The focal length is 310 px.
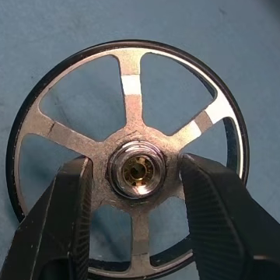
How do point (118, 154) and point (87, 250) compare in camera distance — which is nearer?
point (87, 250)

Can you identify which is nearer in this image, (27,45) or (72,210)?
(72,210)

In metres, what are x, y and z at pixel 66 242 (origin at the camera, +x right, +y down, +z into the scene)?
(-0.016, 0.022, 0.064)

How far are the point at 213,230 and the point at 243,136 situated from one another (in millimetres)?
46

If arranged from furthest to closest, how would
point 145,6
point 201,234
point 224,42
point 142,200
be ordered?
1. point 224,42
2. point 145,6
3. point 142,200
4. point 201,234

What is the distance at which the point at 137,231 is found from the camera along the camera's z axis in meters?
0.109

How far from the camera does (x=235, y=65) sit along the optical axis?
241 millimetres

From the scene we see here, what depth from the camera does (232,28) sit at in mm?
264

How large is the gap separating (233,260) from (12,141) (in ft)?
0.238

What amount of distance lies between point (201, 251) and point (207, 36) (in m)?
0.192

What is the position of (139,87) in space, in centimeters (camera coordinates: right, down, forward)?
(0.0, -1.7, 10.0)

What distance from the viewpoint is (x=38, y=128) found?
9.6 centimetres

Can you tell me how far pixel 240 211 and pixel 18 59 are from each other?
0.380 feet

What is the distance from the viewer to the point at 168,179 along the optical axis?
10.4cm

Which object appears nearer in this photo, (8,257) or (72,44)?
(8,257)

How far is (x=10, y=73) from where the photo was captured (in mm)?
132

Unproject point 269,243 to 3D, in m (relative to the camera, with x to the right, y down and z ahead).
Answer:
(0.026, 0.021, 0.066)

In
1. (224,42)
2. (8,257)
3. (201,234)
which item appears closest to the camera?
(8,257)

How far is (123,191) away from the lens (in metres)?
0.102

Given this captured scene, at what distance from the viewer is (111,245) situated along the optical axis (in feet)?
0.404

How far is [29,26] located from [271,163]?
0.172 metres

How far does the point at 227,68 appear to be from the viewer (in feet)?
0.760
